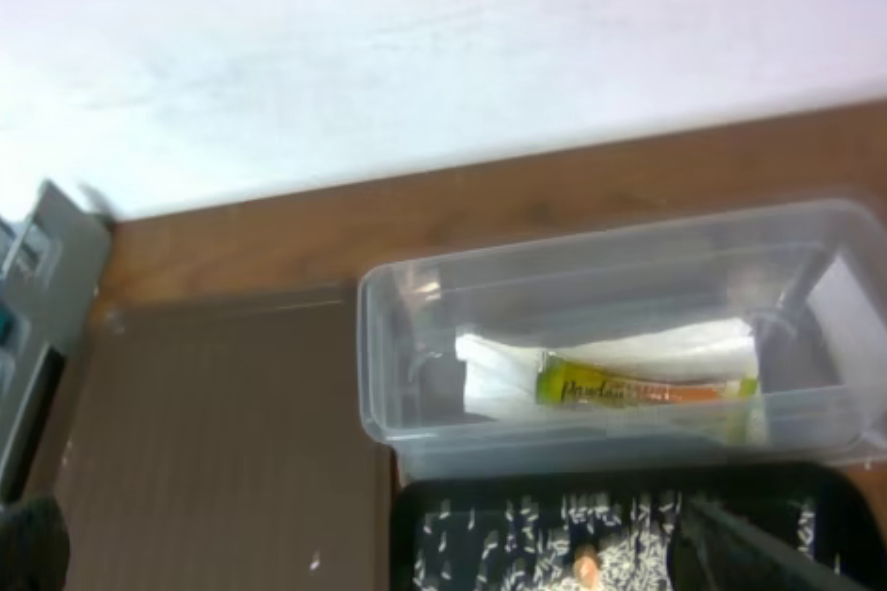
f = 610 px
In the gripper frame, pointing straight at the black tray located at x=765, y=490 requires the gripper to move down.
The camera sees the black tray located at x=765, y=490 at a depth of 38 cm.
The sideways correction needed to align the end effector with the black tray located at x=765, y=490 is 25 cm to the right.
